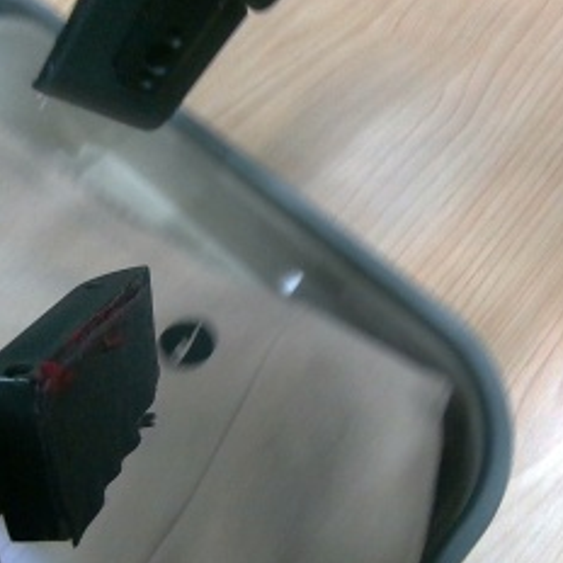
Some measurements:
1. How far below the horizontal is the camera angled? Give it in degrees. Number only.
65
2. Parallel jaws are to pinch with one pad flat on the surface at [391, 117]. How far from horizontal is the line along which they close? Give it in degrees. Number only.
90
